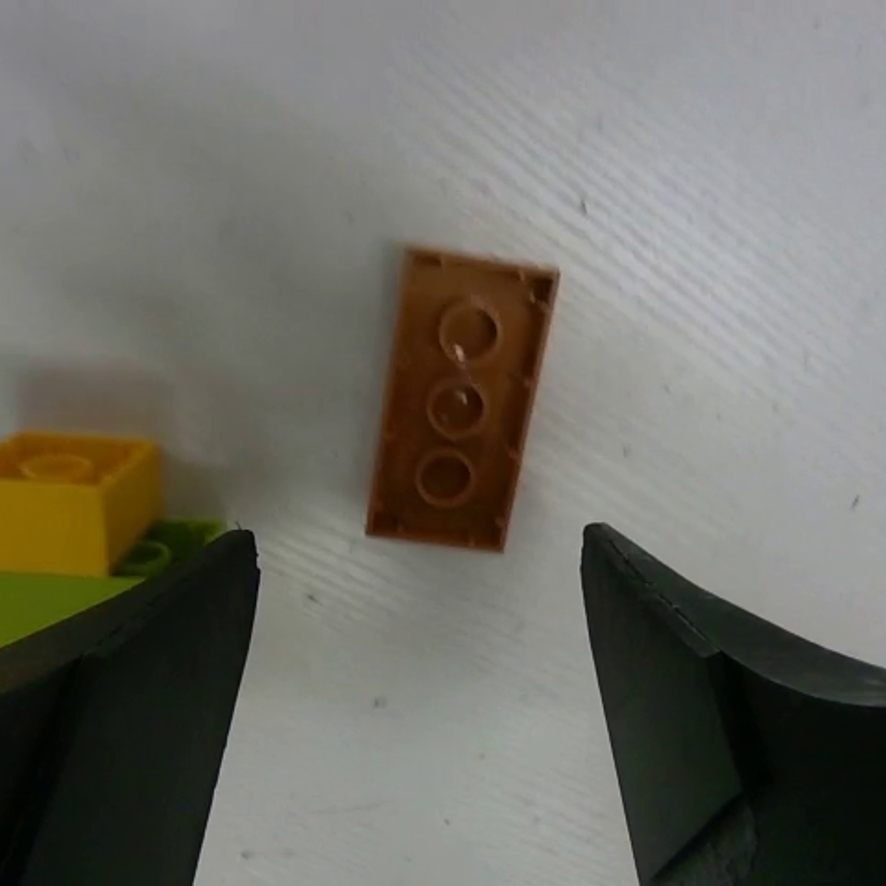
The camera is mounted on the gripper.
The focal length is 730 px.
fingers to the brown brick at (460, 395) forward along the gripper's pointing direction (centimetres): 3.5
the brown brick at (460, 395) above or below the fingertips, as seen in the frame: above
